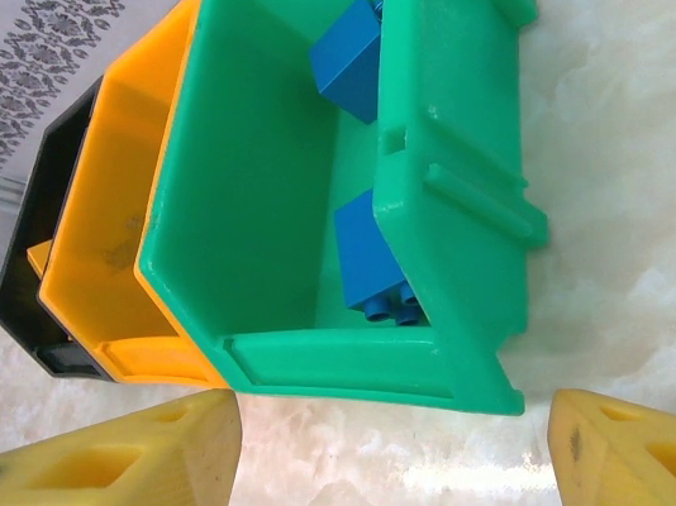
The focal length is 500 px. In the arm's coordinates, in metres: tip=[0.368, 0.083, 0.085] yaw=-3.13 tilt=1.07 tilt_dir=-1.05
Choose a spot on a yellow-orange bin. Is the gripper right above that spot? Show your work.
Yellow-orange bin: pixel (90, 291)
Spot straight below the gripper: (516, 421)
Offset right in the image ≈ -0.224 m
Offset up in the image ≈ 0.073 m
Image right, in the arm's axes = (cos(yaw), sin(yaw)) = (cos(-3.13), sin(-3.13)) = (-1.000, -0.012)
Image up, in the arm's axes = (-sin(yaw), cos(yaw)) = (0.012, -1.000)
Move = offset right × image right + offset up × image up = -0.224 × (-1.000, -0.012) + 0.073 × (0.012, -1.000) = (0.225, -0.070) m
Target = tip + move = (0.368, 0.083) + (0.225, -0.070) = (0.593, 0.013) m
Length of the move = √(0.225² + (-0.070)²) = 0.236 m
Lined up (within 0.02 m)? 0.236 ≥ 0.02, so no
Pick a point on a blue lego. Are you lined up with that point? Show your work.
Blue lego: pixel (376, 287)
Spot straight below the gripper: (516, 421)
Offset right in the image ≈ -0.039 m
Offset up in the image ≈ 0.041 m
Image right, in the arm's axes = (cos(yaw), sin(yaw)) = (cos(-3.13), sin(-3.13)) = (-1.000, -0.012)
Image up, in the arm's axes = (-sin(yaw), cos(yaw)) = (0.012, -1.000)
Move = offset right × image right + offset up × image up = -0.039 × (-1.000, -0.012) + 0.041 × (0.012, -1.000) = (0.039, -0.041) m
Target = tip + move = (0.368, 0.083) + (0.039, -0.041) = (0.407, 0.042) m
Length of the move = √(0.039² + (-0.041)²) = 0.057 m
Lined up (within 0.02 m)? 0.057 ≥ 0.02, so no
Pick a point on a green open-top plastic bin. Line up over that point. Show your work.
Green open-top plastic bin: pixel (263, 157)
Spot straight below the gripper: (516, 421)
Offset right in the image ≈ -0.097 m
Offset up in the image ≈ 0.109 m
Image right, in the arm's axes = (cos(yaw), sin(yaw)) = (cos(-3.13), sin(-3.13)) = (-1.000, -0.012)
Image up, in the arm's axes = (-sin(yaw), cos(yaw)) = (0.012, -1.000)
Move = offset right × image right + offset up × image up = -0.097 × (-1.000, -0.012) + 0.109 × (0.012, -1.000) = (0.098, -0.108) m
Target = tip + move = (0.368, 0.083) + (0.098, -0.108) = (0.466, -0.025) m
Length of the move = √(0.098² + (-0.108)²) = 0.146 m
Already lined up (within 0.02 m)? 0.146 ≥ 0.02, so no
